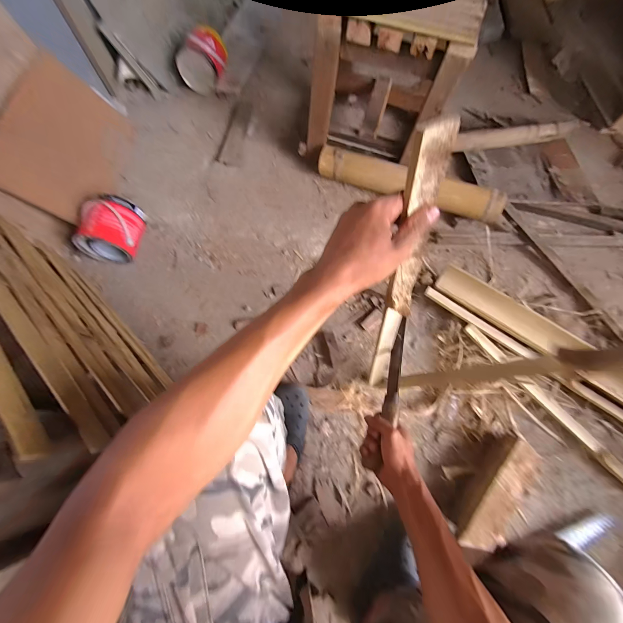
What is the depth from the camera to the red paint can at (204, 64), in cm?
113.8
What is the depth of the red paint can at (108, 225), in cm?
87.1
